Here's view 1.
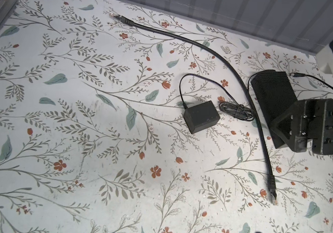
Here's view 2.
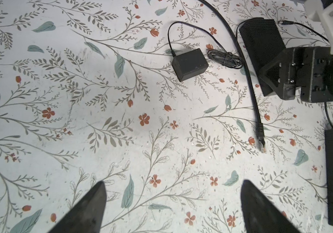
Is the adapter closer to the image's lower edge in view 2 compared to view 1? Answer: no
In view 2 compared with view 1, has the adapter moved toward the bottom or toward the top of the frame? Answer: toward the top
